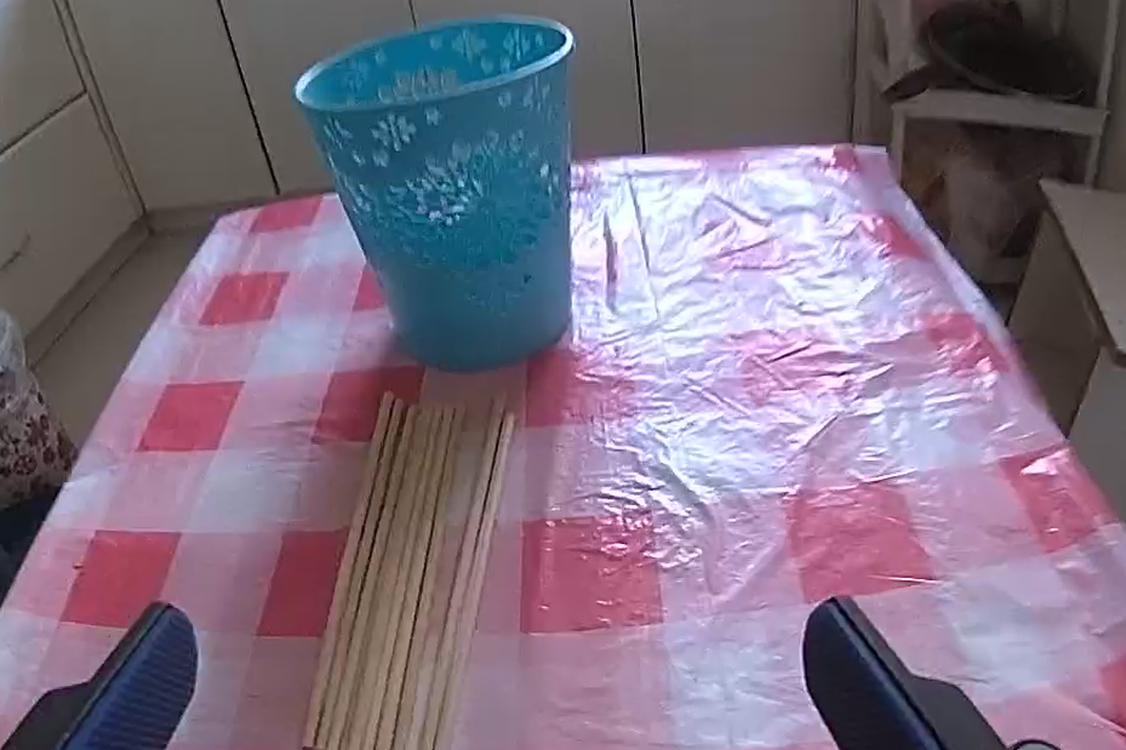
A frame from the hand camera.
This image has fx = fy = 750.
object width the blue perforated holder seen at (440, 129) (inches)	4.3
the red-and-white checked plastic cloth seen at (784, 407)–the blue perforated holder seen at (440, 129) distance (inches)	7.9
